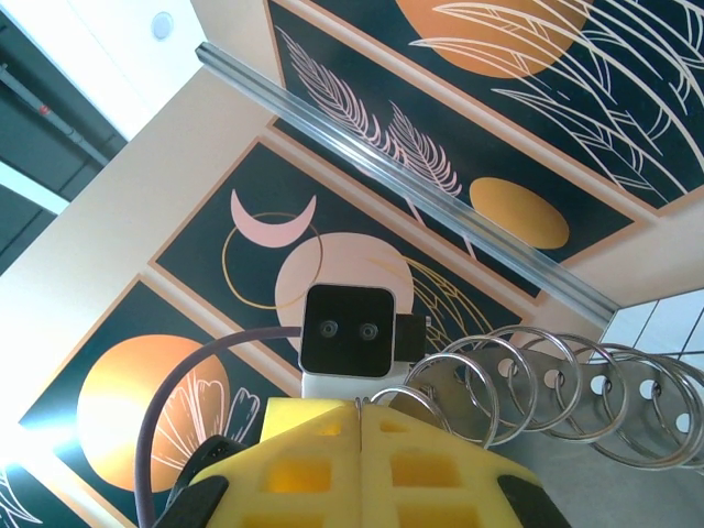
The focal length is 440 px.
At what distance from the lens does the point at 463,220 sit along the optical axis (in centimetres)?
80.2

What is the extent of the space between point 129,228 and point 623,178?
800 millimetres

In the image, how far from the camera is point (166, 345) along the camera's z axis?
0.765 metres

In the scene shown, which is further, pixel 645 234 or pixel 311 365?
pixel 645 234

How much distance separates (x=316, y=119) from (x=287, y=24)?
0.670ft

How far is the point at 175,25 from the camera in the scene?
6.843 ft

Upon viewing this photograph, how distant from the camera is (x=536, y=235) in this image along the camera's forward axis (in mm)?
737

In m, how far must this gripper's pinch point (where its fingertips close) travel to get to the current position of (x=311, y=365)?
0.102

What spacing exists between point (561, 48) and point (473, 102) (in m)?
0.146

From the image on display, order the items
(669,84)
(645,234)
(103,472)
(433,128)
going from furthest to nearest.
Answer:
1. (103,472)
2. (433,128)
3. (645,234)
4. (669,84)

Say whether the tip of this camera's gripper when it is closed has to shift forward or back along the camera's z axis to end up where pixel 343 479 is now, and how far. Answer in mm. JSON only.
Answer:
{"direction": "back", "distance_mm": 30}

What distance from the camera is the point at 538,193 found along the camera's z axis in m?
0.635

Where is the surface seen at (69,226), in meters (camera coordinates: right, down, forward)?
(-0.530, -0.080, 0.809)

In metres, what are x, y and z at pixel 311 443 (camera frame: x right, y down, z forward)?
(-0.007, 0.030, 0.073)

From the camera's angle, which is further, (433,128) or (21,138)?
(21,138)

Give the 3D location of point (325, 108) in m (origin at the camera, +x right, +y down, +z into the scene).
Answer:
(-0.050, -0.301, 0.816)

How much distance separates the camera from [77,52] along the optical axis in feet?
6.038

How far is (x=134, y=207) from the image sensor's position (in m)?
0.823

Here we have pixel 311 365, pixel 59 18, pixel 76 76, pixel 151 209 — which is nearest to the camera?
pixel 311 365

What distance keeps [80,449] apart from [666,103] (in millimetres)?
934

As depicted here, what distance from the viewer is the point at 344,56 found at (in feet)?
2.129

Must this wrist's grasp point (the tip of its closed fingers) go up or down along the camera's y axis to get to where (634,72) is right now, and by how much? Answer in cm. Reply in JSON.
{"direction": "up", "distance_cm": 21.6}

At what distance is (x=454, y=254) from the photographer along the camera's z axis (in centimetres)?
80.9

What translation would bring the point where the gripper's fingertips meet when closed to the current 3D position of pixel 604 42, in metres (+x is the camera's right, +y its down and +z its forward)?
(0.228, -0.241, 0.299)

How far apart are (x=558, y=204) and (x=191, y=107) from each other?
709 mm

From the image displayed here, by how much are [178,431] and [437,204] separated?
60.8 centimetres

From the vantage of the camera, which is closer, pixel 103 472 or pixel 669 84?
pixel 669 84
